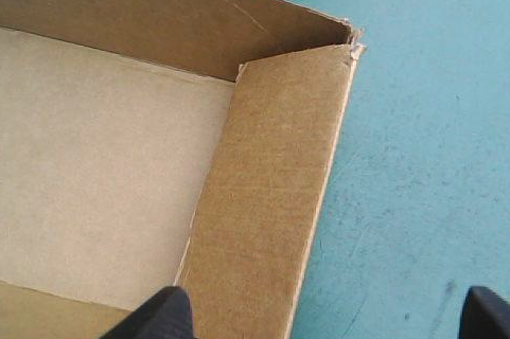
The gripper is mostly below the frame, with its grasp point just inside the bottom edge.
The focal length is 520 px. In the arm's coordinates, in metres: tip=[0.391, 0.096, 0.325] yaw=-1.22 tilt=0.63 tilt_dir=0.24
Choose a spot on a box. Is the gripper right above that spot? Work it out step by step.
Box: pixel (162, 105)
Going straight down, the gripper lands at: (294, 325)
Gap right in the picture ≈ -0.096 m
Gap up in the picture ≈ 0.156 m
Picture right, in the arm's axes = (cos(yaw), sin(yaw)) = (cos(-1.22), sin(-1.22)) = (0.344, -0.939)
Picture up, in the arm's axes = (-sin(yaw), cos(yaw)) = (0.939, 0.344)
Move = gap right × picture right + gap up × picture up = -0.096 × (0.344, -0.939) + 0.156 × (0.939, 0.344) = (0.113, 0.144) m
Goal = tip + move = (0.391, 0.096) + (0.113, 0.144) = (0.504, 0.240) m
Distance to move = √(0.113² + 0.144²) = 0.183 m
Lined up (within 0.02 m)? 0.183 ≥ 0.02, so no
